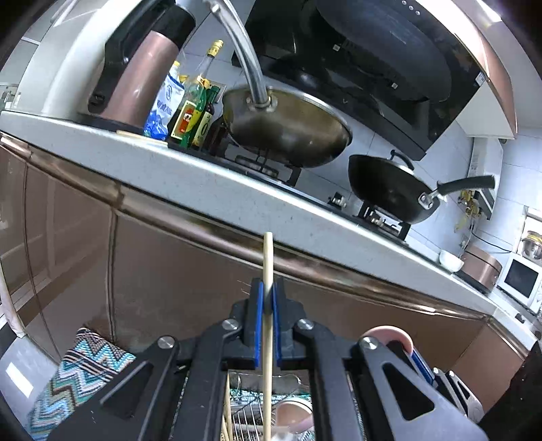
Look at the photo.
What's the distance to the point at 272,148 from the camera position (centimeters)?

43.5 cm or so.

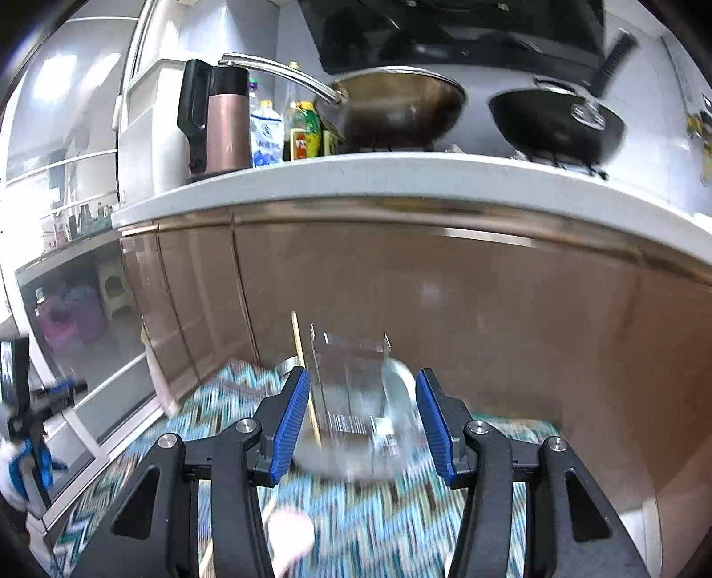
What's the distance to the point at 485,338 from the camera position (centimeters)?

30.7 cm or so.

